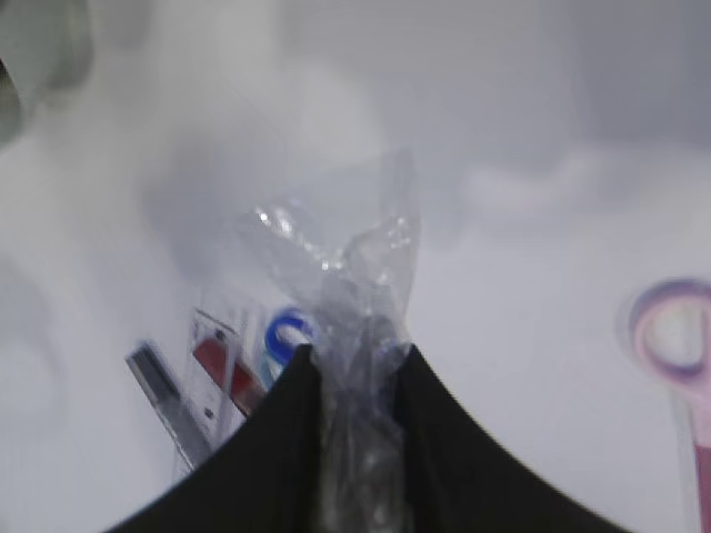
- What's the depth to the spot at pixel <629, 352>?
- The estimated depth of the spot at pixel <629, 352> from the camera is 192 millimetres.
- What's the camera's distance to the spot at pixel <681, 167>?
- Measured from the camera, the spot at pixel <681, 167> is 166 millimetres away.
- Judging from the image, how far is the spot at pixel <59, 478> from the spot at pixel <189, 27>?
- From the spot at pixel <59, 478> to the spot at pixel <189, 27> it is 374 millimetres.
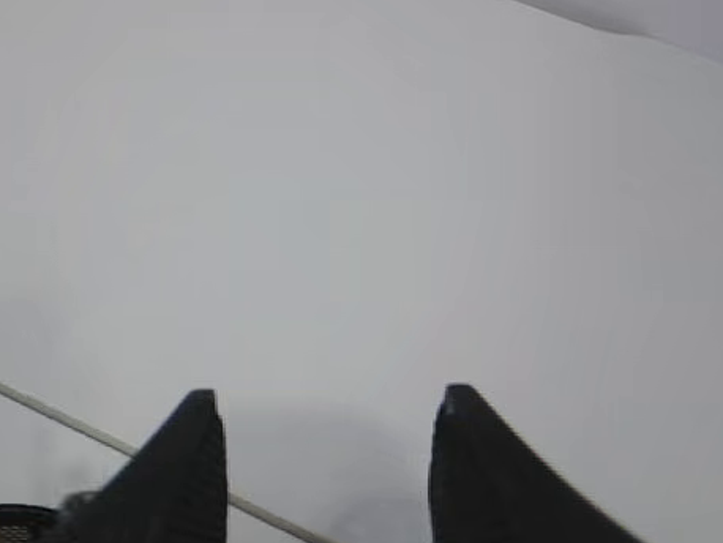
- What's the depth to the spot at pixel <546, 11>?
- The estimated depth of the spot at pixel <546, 11> from the camera is 768 millimetres.
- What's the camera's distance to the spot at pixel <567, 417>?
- Measured from the camera, the spot at pixel <567, 417> is 392 millimetres away.
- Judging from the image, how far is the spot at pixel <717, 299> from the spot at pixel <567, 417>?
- From the spot at pixel <717, 299> to the spot at pixel <567, 417> it is 149 millimetres.
